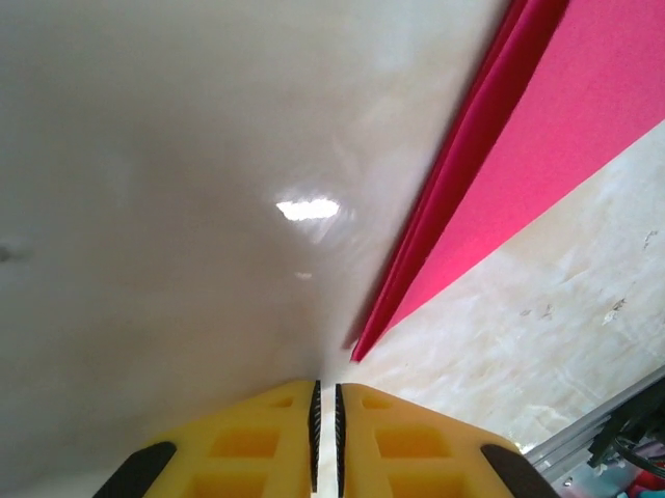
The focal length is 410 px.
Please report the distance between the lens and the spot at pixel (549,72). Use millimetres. around 80 mm
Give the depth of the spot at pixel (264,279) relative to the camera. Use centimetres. around 7.2 cm
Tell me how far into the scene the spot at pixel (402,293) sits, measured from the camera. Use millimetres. around 93 mm
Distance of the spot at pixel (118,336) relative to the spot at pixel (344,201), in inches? around 1.7 in
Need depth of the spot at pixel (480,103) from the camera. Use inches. around 3.0 in
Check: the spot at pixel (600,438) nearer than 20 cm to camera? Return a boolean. false
